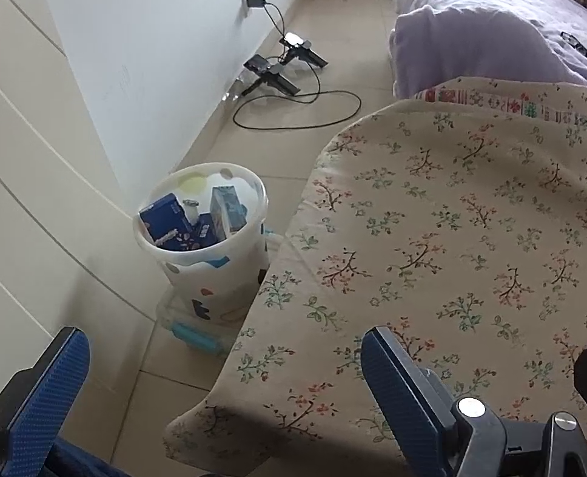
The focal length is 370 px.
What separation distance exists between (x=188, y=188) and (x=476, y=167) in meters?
0.460

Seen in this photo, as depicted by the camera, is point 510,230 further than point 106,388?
No

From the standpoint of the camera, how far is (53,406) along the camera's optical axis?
0.073m

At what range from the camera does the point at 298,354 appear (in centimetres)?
35.0

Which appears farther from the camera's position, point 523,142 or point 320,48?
point 320,48

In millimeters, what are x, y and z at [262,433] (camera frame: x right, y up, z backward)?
(-23, -186, -321)

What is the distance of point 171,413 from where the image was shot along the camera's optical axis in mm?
617

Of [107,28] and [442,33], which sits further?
[107,28]

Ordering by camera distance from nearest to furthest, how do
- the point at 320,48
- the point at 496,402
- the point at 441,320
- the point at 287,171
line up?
the point at 496,402 < the point at 441,320 < the point at 287,171 < the point at 320,48

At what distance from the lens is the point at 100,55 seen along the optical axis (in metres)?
0.593

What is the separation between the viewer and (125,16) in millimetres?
637

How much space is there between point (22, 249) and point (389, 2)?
3.009 metres

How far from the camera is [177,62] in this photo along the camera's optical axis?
885 mm

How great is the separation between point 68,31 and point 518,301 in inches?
31.15

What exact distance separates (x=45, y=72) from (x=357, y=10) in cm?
249.1

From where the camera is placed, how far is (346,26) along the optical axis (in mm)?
2009

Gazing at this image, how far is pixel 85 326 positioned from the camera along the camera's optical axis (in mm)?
490

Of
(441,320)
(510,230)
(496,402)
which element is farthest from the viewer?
(510,230)

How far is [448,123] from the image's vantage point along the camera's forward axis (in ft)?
1.618

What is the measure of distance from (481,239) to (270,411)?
326 millimetres

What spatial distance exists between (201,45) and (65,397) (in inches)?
44.86

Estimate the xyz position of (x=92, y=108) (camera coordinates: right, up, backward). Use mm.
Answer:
(-374, 250, -602)

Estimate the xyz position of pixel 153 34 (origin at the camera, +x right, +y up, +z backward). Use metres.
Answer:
(-0.320, 0.494, -0.755)
